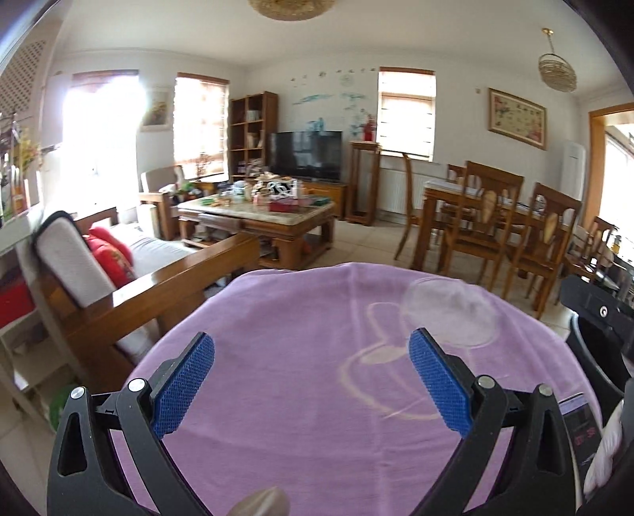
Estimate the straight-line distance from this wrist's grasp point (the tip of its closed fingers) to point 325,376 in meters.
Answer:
0.135

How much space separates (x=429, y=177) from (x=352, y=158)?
1.184 metres

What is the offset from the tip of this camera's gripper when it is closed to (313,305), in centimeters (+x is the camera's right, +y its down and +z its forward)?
(0.3, 2.1, 21.2)

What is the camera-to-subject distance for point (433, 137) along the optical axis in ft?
9.463

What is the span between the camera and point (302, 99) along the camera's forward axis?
3473mm

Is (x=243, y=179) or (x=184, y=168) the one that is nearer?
(x=184, y=168)

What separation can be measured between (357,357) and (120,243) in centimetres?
166.9

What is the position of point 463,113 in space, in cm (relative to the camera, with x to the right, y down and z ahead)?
(217.7, -218.5, 250.7)

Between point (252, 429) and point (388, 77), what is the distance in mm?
4175

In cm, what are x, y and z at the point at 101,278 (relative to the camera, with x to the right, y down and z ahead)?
(-70.5, 4.0, 59.9)

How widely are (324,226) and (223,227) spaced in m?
0.962

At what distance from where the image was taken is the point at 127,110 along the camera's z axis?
2.095 m

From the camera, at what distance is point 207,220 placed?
2.103 metres

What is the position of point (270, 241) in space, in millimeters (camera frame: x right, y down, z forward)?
(-355, -212, 2079)

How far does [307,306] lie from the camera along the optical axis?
1.122 ft

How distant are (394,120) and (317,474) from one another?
3.959 m

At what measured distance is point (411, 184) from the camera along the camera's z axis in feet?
6.574

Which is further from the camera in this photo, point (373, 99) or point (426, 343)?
point (373, 99)

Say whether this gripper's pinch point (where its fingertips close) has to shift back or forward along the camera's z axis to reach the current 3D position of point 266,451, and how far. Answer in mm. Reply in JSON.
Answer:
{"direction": "forward", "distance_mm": 29}

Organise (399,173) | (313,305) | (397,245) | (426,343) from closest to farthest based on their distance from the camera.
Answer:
(426,343) < (313,305) < (397,245) < (399,173)

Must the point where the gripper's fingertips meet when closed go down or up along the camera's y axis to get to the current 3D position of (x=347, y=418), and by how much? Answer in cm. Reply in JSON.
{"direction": "down", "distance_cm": 10.6}

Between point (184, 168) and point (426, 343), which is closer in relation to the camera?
point (426, 343)

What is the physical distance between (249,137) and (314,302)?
4.319 metres

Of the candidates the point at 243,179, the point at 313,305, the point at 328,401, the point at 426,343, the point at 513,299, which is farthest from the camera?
the point at 243,179

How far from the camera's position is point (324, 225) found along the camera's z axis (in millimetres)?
2377

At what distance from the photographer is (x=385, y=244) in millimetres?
2681

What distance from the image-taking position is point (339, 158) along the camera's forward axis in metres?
3.338
